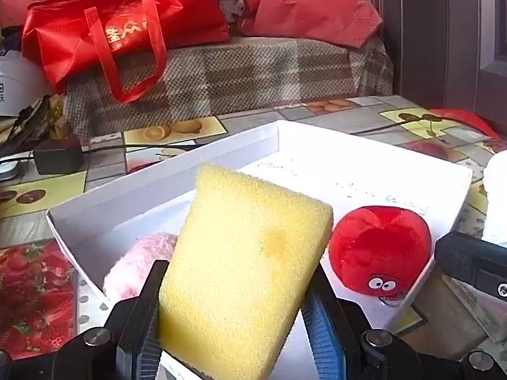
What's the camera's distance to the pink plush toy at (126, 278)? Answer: The depth is 17.9 centimeters.
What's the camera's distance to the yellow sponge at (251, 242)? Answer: The depth is 9.5 centimeters.
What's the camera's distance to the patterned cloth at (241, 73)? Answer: The depth is 69.5 centimeters.
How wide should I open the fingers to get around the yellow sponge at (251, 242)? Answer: It measures about 3.7 centimeters.
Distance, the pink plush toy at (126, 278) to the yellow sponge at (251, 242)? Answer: I get 11.0 centimeters.
